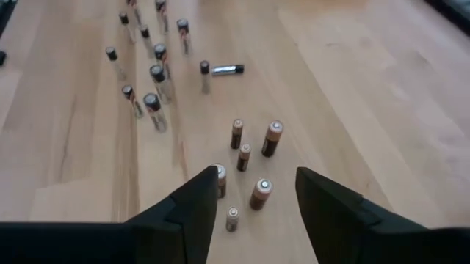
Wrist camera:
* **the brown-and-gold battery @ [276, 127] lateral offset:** 0.025 meters to the right
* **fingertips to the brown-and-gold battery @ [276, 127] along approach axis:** 0.108 meters
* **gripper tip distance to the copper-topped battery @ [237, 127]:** 0.116 meters
